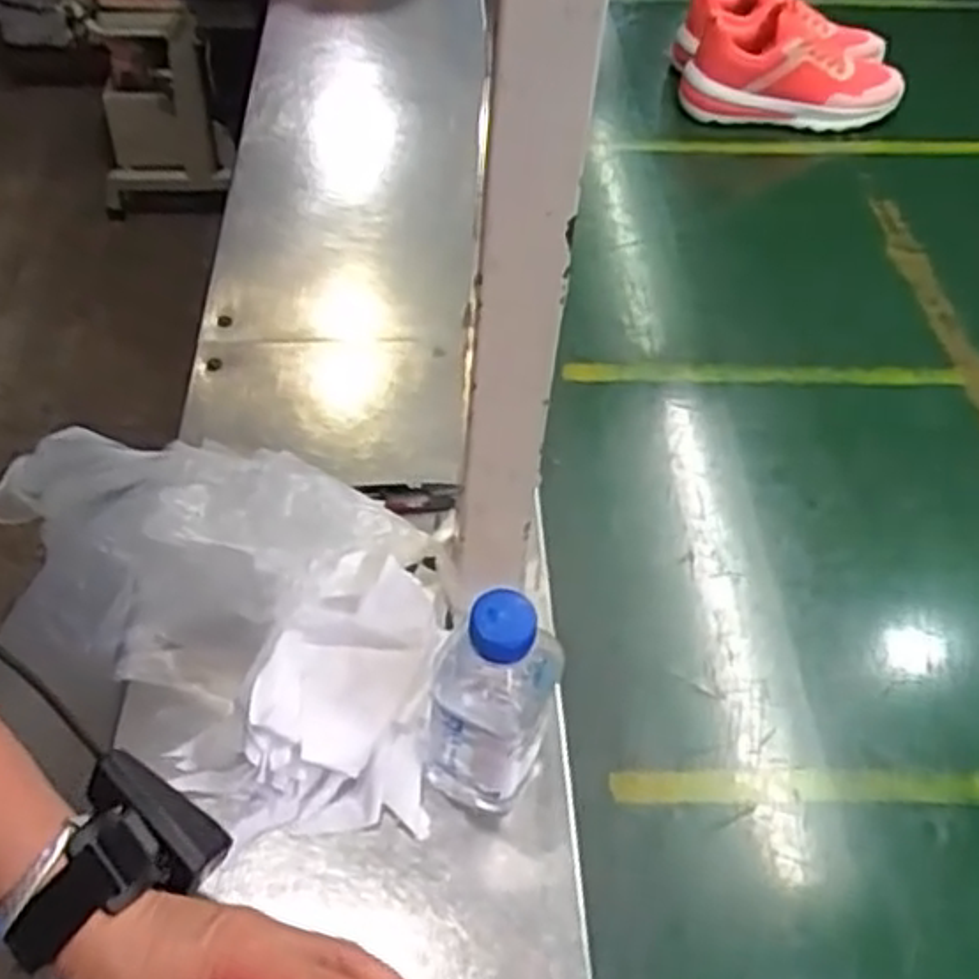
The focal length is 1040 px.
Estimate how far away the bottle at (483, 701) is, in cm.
55.3
